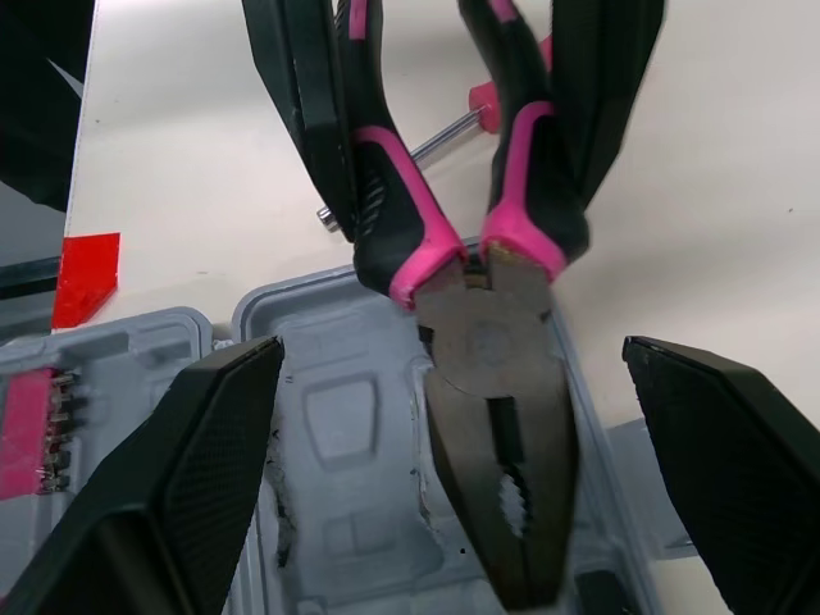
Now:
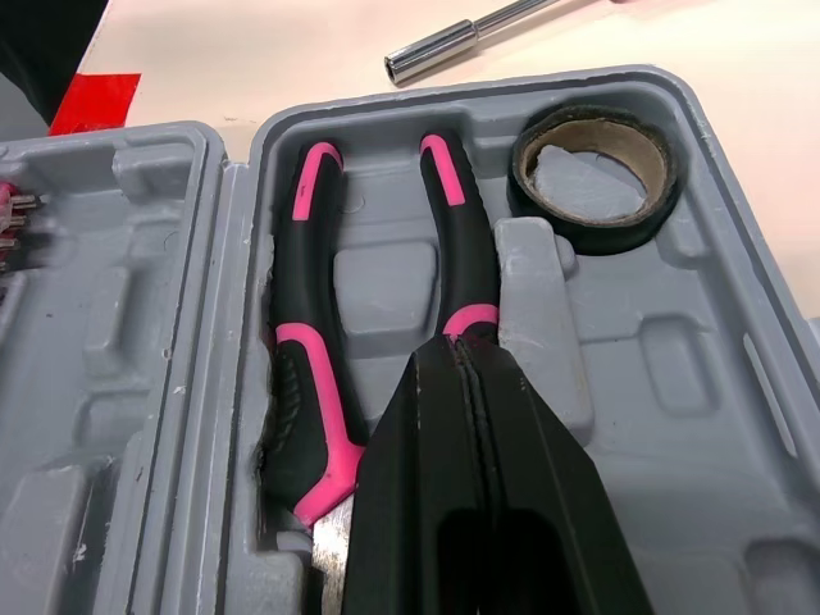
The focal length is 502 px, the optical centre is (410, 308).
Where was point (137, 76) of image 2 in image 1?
[117, 235]
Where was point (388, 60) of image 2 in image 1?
[320, 215]
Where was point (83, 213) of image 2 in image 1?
[110, 379]
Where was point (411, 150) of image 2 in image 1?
[348, 301]
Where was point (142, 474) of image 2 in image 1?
hidden
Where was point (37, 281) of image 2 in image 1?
[89, 441]
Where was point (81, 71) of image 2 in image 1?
[68, 232]
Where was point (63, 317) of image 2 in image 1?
hidden
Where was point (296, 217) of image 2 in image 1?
hidden
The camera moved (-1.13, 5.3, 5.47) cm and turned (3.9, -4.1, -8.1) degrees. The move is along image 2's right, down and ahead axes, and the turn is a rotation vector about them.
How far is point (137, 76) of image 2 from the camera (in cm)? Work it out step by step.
In image 1: (117, 235)
Lens distortion: small
Corrected for the turn = (117, 235) rotated by (-3.9, 4.1, 8.1) degrees = (176, 235)
Shift in y = 235 - 76 = 159 px
Pixels from centre = 235 - 308 = -73 px
Depth = (focal length · move down - pixels from centre · move ahead) / shift = (502 · 5.3 - (-73) · 5.47) / 159 = (2660.6 - (-399.31)) / 159 = 3059.91 / 159 = 19.2 cm
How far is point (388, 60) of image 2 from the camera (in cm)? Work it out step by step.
In image 1: (320, 215)
Lens distortion: small
Corrected for the turn = (320, 215) rotated by (-3.9, 4.1, 8.1) degrees = (369, 242)
Shift in y = 242 - 60 = 182 px
Pixels from centre = 242 - 308 = -66 px
Depth = (focal length · move down - pixels from centre · move ahead) / shift = (502 · 5.3 - (-66) · 5.47) / 182 = (2660.6 - (-361.02)) / 182 = 3021.62 / 182 = 16.6 cm
